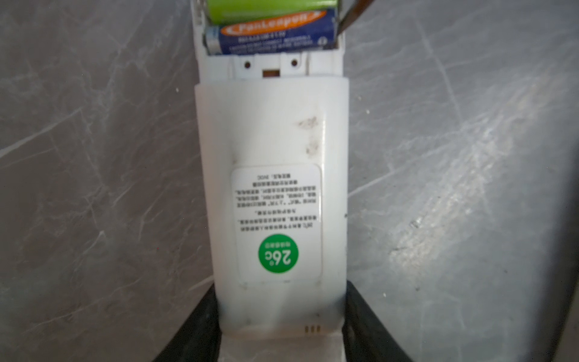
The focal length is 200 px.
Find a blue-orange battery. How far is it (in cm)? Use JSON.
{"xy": [302, 30], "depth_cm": 6.5}
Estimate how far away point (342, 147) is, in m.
0.071
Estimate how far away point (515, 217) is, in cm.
7.6
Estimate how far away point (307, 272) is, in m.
0.076
